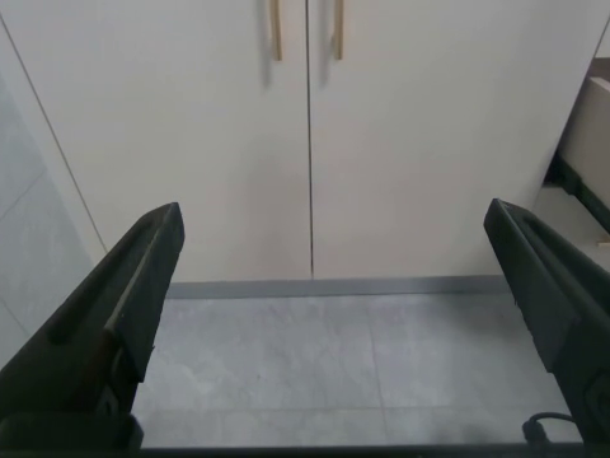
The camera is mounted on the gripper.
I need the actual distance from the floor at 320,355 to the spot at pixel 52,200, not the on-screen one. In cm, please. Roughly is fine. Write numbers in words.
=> sixty centimetres
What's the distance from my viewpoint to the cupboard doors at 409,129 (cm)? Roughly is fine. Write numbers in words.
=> sixty-seven centimetres
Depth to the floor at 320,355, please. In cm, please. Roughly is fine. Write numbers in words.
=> ninety centimetres
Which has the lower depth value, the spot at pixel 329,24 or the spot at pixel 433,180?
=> the spot at pixel 329,24
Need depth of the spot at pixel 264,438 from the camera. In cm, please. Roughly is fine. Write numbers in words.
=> seventy-six centimetres
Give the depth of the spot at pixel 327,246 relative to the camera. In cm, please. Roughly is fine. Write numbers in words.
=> eighty-four centimetres
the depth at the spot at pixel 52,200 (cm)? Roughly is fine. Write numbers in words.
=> seventy-two centimetres
